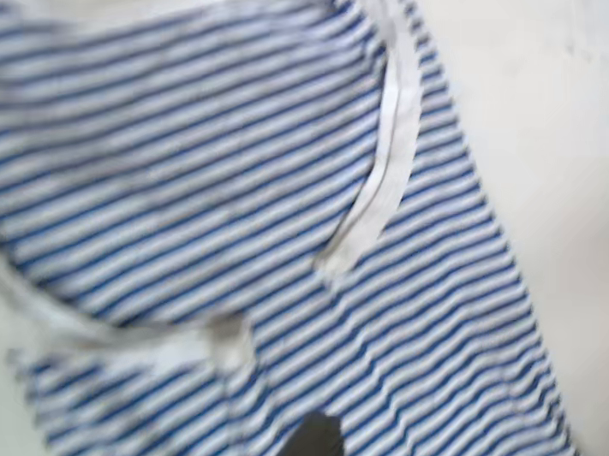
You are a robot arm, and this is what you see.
Seen from the camera, the spot at column 223, row 55 lies at a depth of 301 mm.
In camera coordinates, the spot at column 60, row 173 has a depth of 289 mm.
Relative to the camera, the spot at column 57, row 251 sits at a depth of 289 mm.
Going straight from the spot at column 368, row 45 to the spot at column 313, row 151 covers 64 mm.
The distance from the camera to the spot at column 350, row 126 is 313 mm.
In this image, the depth of the spot at column 368, row 45 is roughly 314 mm.
